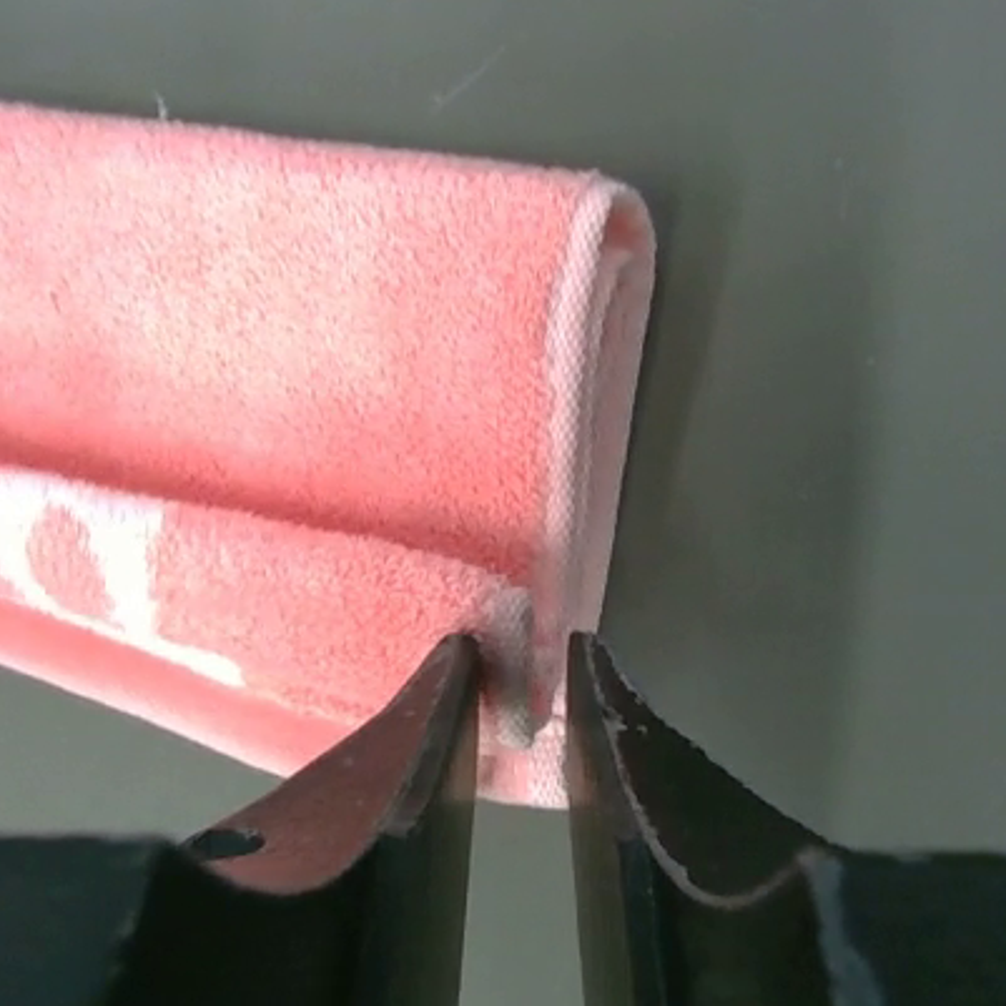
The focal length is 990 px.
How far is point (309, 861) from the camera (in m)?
0.068
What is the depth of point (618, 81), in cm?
16.9
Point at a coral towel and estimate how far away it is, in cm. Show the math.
Location: (186, 420)
Endpoints: (134, 712), (205, 129)
Size in pixels = √((205 − 134)² + (712 − 129)²) = 587 px
True size ≈ 10.9 cm
Depth = focal length × true size ÷ size in pixels = 990 × 10.9 ÷ 587 = 18.4 cm
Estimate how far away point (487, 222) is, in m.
0.153
